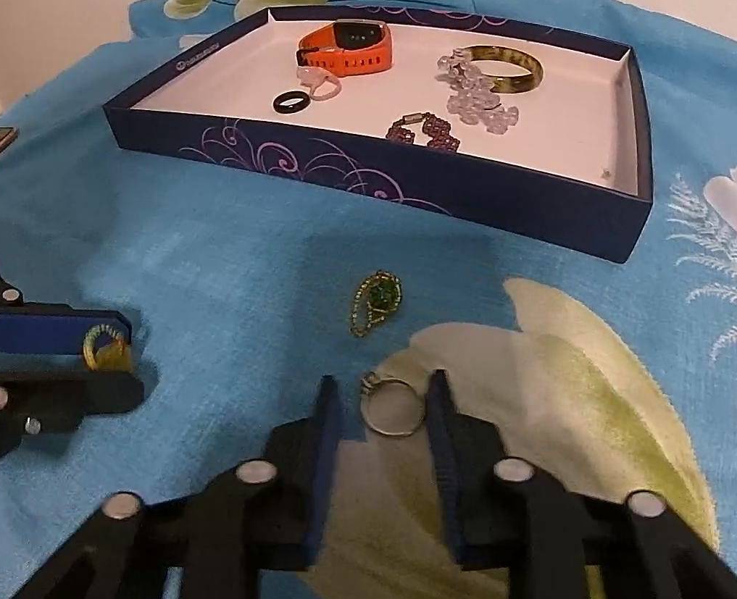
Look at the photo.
Q1. depth from camera for pixel <598, 470>
Give it in cm.
A1. approximately 10.6 cm

Q2. Tell me which of the green pendant at <375, 301> and pixel <652, 421> is more distant from the lens.
A2. the green pendant at <375, 301>

Q3. Who is nearer to the camera, the navy jewelry box at <523, 203> or pixel <546, 97>?
A3. the navy jewelry box at <523, 203>

Q4. So how far away from us is pixel <420, 419> in this picture, in cm?
A4. approximately 12.3 cm

